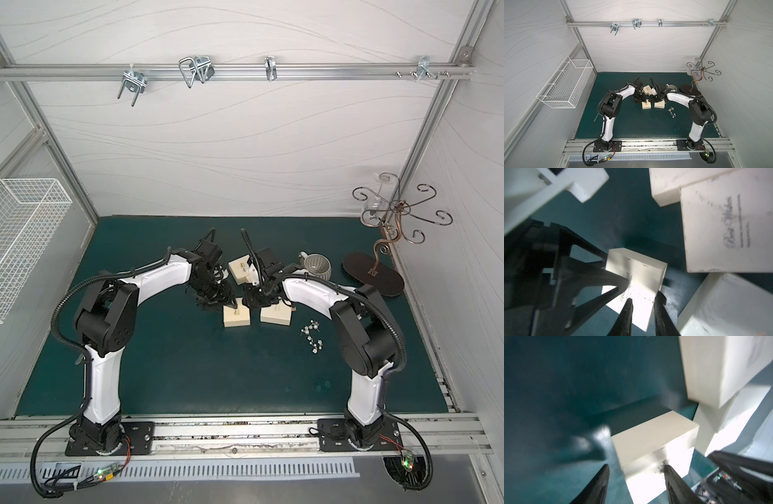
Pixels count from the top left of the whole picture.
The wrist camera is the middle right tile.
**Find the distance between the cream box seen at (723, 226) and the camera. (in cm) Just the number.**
8.6

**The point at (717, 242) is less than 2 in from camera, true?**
no

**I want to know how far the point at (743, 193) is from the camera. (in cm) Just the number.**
7.9

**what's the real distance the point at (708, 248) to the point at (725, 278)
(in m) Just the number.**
0.030

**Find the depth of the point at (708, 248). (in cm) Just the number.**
9.2

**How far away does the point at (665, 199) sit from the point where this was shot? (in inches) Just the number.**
4.7

